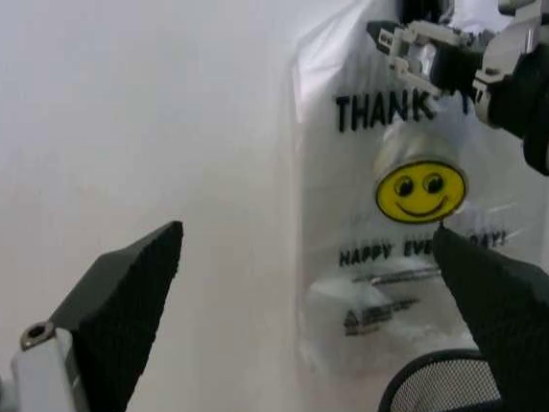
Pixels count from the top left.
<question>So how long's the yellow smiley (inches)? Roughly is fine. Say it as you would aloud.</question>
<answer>four inches</answer>
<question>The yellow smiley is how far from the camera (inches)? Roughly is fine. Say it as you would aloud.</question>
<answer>fifteen inches</answer>
